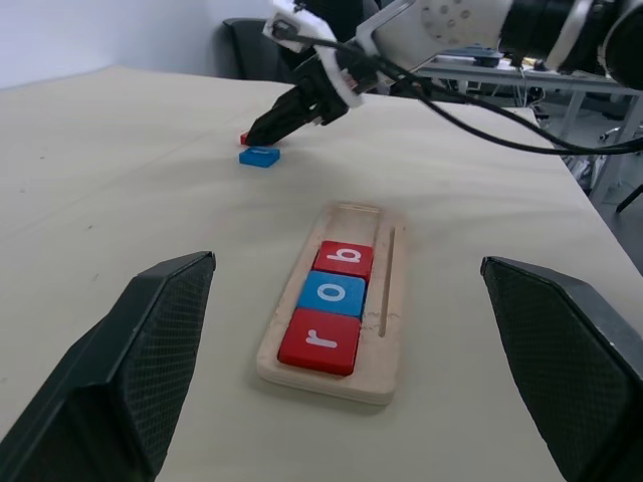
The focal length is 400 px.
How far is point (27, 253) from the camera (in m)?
0.268
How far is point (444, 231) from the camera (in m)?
0.322
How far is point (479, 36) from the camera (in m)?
0.307
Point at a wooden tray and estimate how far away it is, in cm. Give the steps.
Location: (381, 300)
Edges: (284, 286), (401, 311)
Span in the image = sqrt((401 - 284)^2 + (311 - 286)^2) = 120 px
Actual span ≈ 6.9 cm
Depth = focal length * actual span / span in the image = 400 * 6.9 / 120 = 23.0 cm
